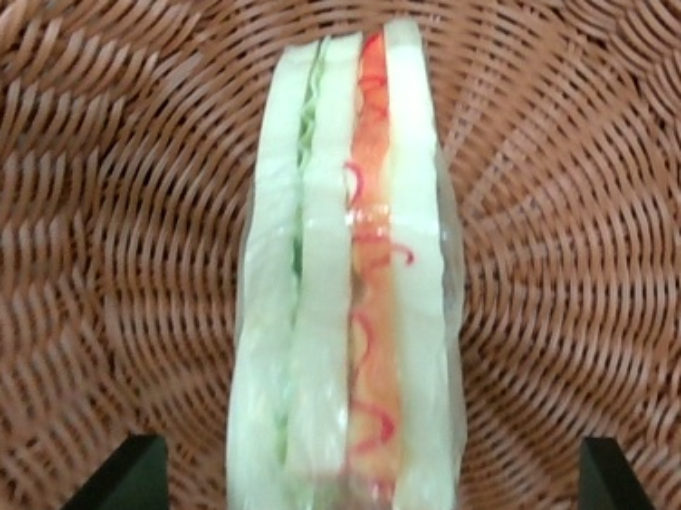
How long would a straight line from the sandwich at pixel (348, 324) to the wicker at pixel (661, 234) be?
(A) 0.488 meters (B) 0.912 meters (C) 0.140 meters (D) 0.261 meters
Answer: C
Can you tell how far the sandwich at pixel (348, 324) is from the camera?
(A) 0.243 meters (B) 0.106 meters (C) 0.160 meters
Answer: C
The surface at (165, 4) is how far from the surface at (9, 266)?
(A) 0.100 meters (B) 0.065 meters
Answer: A
Find the distance between the surface at (533, 109) and the camera.
(A) 0.482 meters (B) 0.337 meters (C) 0.236 meters (D) 0.165 meters
Answer: C
what is distance of the wicker at pixel (661, 234) to the camera
(A) 0.240 meters (B) 0.843 meters (C) 0.128 meters (D) 0.450 meters
Answer: A
does the surface at (524, 80) sit further than 0.18 meters away from the lens
(A) No (B) Yes
Answer: B
Need the closer of the surface at (323, 494) and the surface at (165, 4) to the camera.
(A) the surface at (165, 4) (B) the surface at (323, 494)
Answer: B
